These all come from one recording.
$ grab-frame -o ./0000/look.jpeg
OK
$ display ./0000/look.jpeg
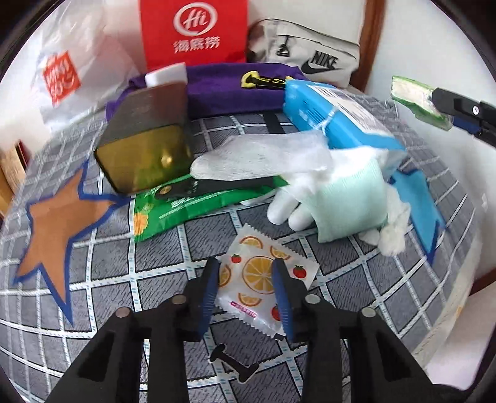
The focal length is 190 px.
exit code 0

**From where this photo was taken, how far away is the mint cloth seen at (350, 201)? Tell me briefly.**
Its depth is about 12.5 cm.

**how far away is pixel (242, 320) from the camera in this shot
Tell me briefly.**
It's roughly 10.6 cm from the lens.

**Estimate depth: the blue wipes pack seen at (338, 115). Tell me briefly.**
15.4 cm or so.

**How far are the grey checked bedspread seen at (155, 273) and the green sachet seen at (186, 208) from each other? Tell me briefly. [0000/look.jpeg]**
About 5.2 cm apart.

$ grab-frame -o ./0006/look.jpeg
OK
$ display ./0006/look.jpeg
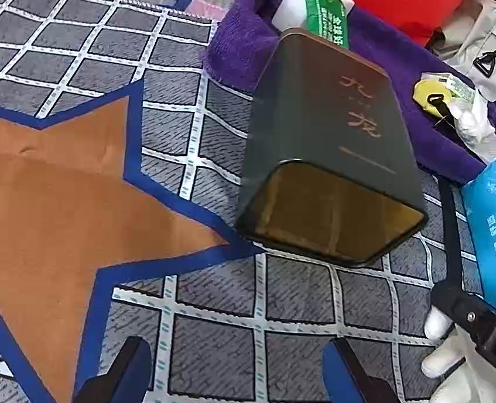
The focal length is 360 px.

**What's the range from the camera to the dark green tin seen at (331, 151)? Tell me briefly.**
It's roughly 14.2 cm from the lens.

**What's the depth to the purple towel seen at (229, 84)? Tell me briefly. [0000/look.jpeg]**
Roughly 30.5 cm from the viewpoint.

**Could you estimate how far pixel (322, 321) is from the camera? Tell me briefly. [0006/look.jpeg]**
Its depth is about 16.7 cm.

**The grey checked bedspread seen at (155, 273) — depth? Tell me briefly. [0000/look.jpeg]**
About 11.6 cm from the camera.

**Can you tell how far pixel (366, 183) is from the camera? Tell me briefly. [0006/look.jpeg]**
About 14.1 cm from the camera.

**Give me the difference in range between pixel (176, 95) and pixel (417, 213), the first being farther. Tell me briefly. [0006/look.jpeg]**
The gap is 6.1 cm.

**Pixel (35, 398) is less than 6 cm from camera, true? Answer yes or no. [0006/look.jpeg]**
no

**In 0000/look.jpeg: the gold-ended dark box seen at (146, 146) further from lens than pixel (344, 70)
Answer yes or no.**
no

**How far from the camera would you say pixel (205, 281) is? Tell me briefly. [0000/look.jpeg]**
9.3 cm, roughly.

